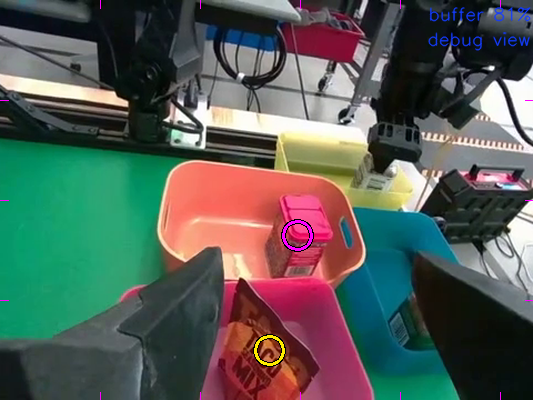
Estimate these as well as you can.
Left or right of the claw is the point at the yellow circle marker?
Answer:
Left.
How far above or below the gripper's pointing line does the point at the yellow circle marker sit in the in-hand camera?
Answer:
Down by 13cm.
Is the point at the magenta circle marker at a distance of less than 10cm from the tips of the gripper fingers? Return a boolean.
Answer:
False
